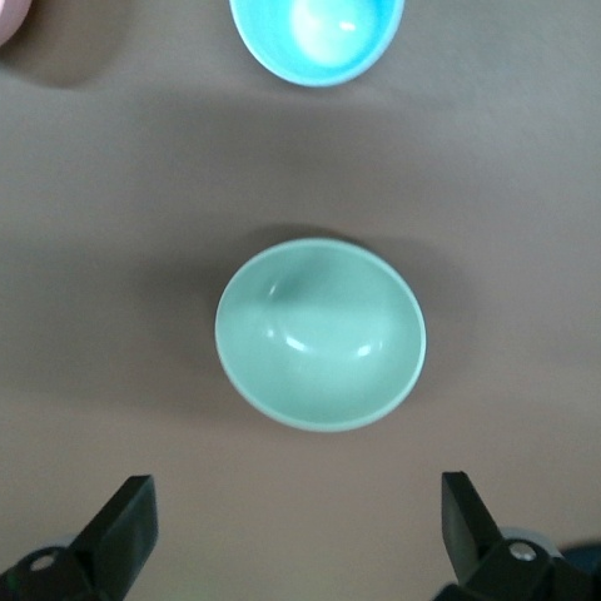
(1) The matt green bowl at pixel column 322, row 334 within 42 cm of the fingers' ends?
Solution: Yep
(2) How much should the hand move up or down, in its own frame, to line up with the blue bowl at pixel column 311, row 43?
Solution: Up 19.6 cm
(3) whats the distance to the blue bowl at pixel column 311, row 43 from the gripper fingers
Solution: 24.1 cm
